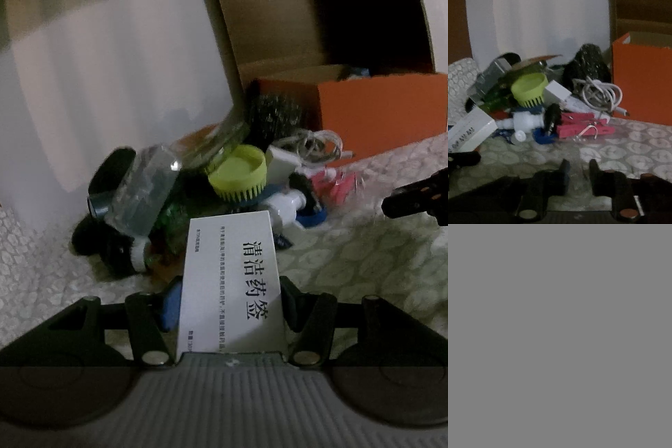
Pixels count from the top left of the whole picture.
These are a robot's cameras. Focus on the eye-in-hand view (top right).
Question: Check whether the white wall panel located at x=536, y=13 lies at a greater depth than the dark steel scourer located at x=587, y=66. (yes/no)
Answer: Yes

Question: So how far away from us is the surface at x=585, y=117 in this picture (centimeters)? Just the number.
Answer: 23.5

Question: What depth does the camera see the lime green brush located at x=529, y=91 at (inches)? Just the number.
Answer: 9.3

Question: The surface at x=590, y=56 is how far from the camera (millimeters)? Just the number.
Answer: 238

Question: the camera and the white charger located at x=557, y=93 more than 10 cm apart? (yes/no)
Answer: Yes

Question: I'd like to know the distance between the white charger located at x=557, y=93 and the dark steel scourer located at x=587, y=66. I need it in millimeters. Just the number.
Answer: 59

